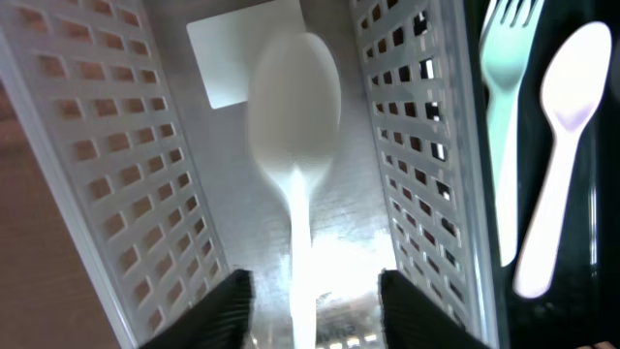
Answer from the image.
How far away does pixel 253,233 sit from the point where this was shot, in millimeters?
191 millimeters or so.

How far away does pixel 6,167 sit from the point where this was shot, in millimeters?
177 millimeters or so.

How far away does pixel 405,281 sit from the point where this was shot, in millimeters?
82 millimeters or so.

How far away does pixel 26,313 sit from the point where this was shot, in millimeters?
199 millimeters or so.

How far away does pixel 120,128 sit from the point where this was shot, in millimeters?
124 millimeters or so.

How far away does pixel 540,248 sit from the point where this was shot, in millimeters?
194 millimeters or so.

